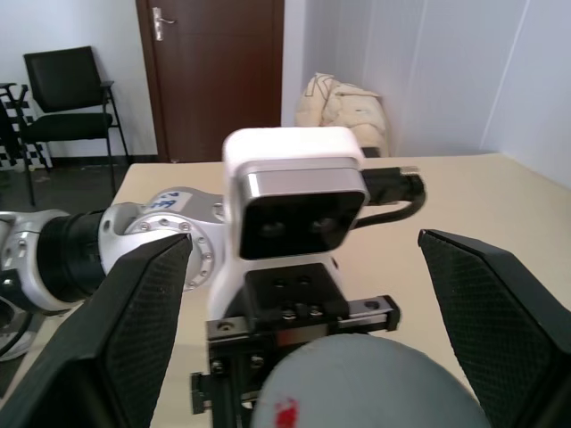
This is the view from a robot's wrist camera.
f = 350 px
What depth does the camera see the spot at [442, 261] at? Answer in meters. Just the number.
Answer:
0.091
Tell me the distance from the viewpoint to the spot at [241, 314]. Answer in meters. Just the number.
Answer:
0.138
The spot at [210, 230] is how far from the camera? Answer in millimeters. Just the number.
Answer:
201
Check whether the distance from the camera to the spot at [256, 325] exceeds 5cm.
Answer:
Yes.
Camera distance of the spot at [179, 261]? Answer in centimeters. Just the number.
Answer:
9.3
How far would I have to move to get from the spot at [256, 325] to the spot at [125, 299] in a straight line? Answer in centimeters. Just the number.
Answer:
6.6
